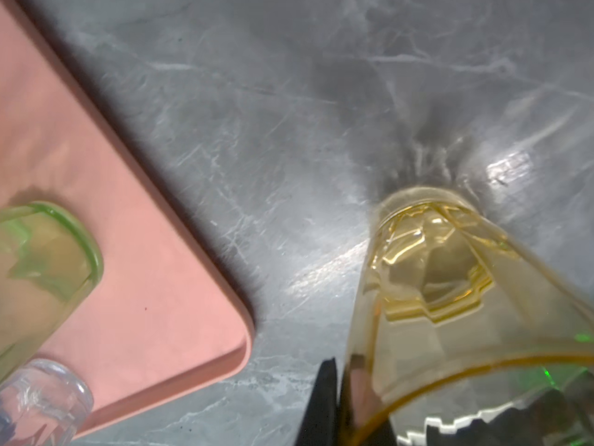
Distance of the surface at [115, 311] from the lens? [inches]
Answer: Roughly 9.0 in from the viewpoint.
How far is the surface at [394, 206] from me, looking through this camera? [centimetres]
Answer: 14.4 cm.
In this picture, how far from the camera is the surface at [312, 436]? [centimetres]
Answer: Depth: 7.2 cm.
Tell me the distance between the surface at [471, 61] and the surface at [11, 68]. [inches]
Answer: The distance is about 8.6 in.
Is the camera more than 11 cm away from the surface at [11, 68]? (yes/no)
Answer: Yes.
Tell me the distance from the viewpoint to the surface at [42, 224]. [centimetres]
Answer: Somewhere near 18.8 cm.
